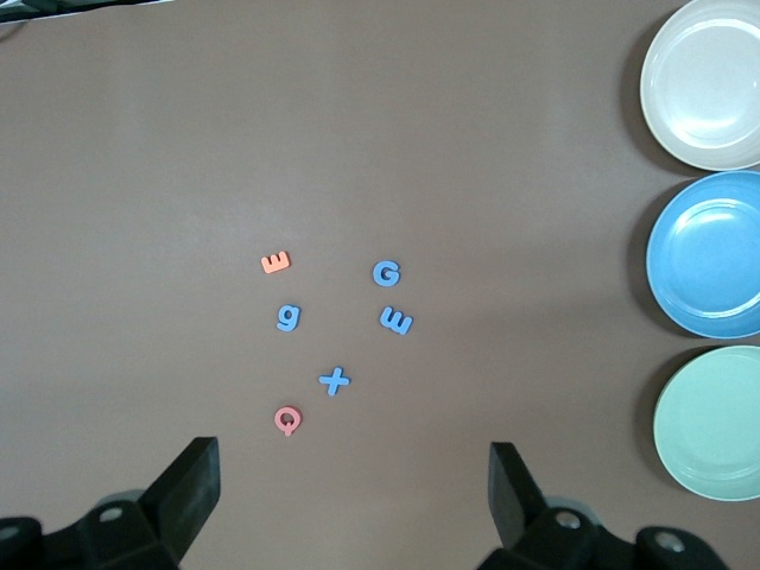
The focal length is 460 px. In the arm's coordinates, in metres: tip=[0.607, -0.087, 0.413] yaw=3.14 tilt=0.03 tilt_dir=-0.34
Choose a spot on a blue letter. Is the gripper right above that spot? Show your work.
Blue letter: at (289, 314)
Where the gripper would land: (386, 314)
Error right in the picture ≈ -0.124 m
Error up in the picture ≈ 0.002 m
Picture right, in the arm's axes = (cos(yaw), sin(yaw)) = (cos(3.14), sin(3.14)) = (-1.000, 0.002)
Picture up, in the arm's axes = (-sin(yaw), cos(yaw)) = (-0.002, -1.000)
Move = error right × picture right + error up × picture up = -0.124 × (-1.000, 0.002) + 0.002 × (-0.002, -1.000) = (0.124, -0.002) m
Target = tip + move = (0.607, -0.087) + (0.124, -0.002) = (0.731, -0.089) m
Distance to move = √(0.124² + (-0.002)²) = 0.124 m
Lined up (within 0.02 m)? 0.124 ≥ 0.02, so no
